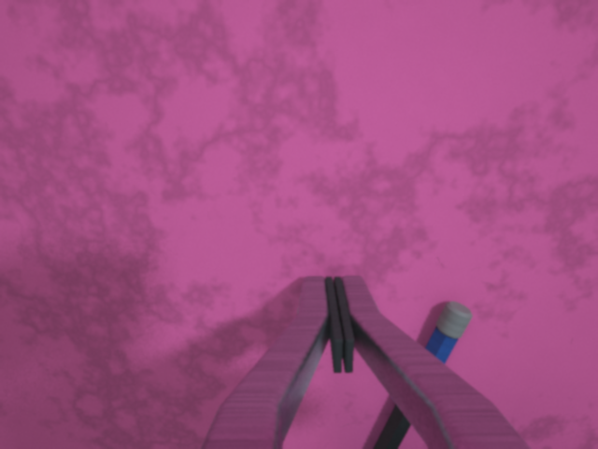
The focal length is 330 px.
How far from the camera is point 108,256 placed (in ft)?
0.41

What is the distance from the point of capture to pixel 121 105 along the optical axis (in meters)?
0.11

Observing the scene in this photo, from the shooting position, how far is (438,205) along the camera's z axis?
114 mm

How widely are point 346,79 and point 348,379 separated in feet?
0.38

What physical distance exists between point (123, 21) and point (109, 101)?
2.4cm

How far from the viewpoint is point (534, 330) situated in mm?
129

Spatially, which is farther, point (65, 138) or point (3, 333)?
point (3, 333)

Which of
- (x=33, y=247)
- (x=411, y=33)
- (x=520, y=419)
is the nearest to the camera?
(x=411, y=33)

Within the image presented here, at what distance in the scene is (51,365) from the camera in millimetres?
142

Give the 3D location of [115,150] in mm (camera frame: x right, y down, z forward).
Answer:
(-61, -25, 111)

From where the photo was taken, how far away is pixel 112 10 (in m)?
0.10

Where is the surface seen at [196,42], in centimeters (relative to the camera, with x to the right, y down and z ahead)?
(-3.1, -5.5, 9.9)

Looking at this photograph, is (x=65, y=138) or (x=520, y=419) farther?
(x=520, y=419)

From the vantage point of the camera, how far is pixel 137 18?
0.321ft

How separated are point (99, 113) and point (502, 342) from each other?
16.9cm

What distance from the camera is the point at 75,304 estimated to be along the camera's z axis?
0.13 metres

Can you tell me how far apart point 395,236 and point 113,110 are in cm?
10.3

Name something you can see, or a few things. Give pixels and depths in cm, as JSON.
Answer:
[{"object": "pencil", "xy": [439, 347], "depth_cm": 12.3}]
